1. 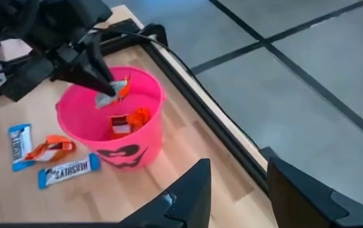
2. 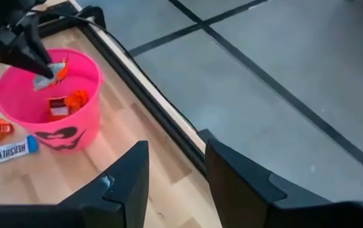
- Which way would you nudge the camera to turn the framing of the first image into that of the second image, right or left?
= right
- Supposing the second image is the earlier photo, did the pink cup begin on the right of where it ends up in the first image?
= no
